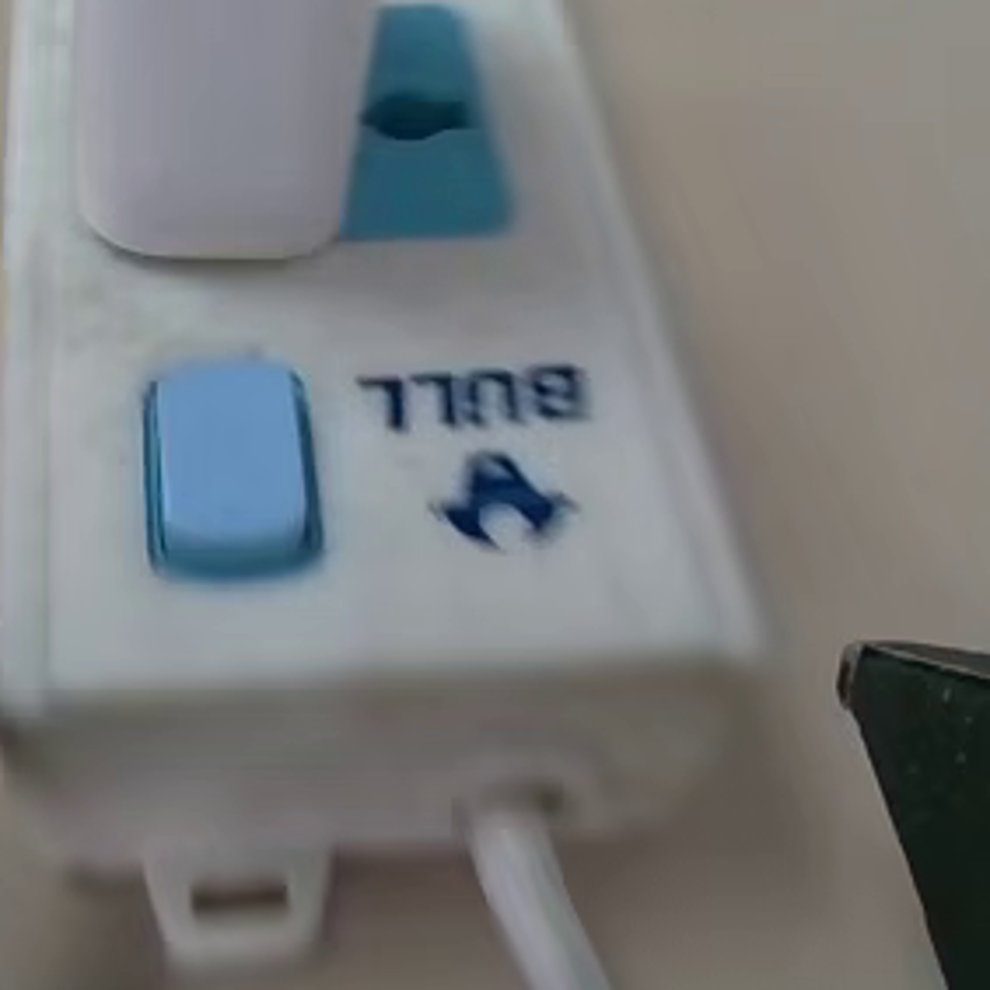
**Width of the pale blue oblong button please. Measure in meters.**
Something like 0.013 m.

